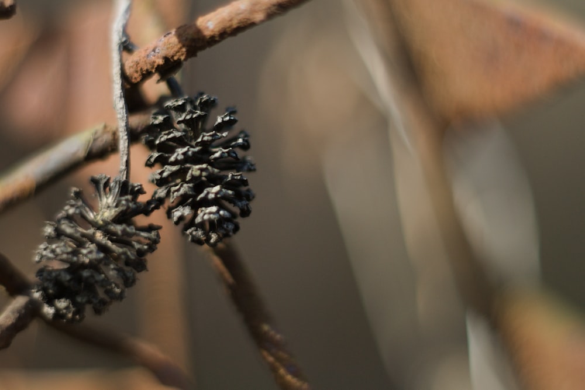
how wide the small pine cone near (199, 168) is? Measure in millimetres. I'd estimate 10 mm.
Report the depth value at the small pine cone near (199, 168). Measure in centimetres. That's 6.9 cm.
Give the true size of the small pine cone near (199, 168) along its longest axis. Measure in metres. 0.015 m end to end.
